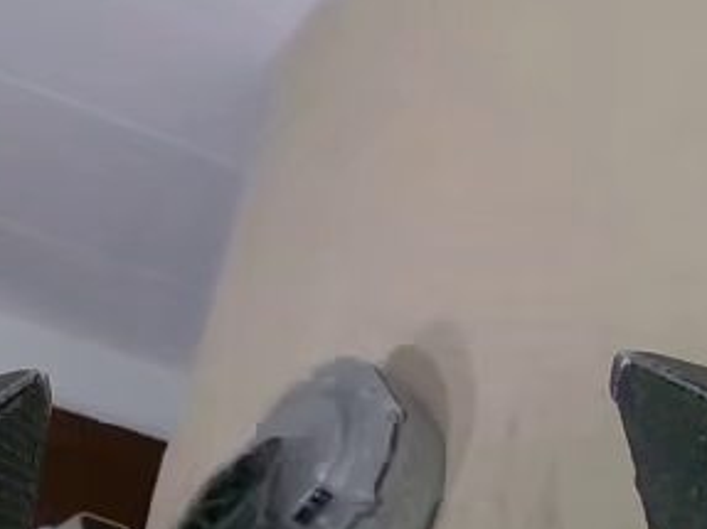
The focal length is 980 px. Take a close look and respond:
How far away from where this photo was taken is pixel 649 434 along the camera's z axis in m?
0.100

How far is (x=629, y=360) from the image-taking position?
0.104 m

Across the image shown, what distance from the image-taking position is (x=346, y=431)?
35.5cm

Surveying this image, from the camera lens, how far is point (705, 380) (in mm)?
92
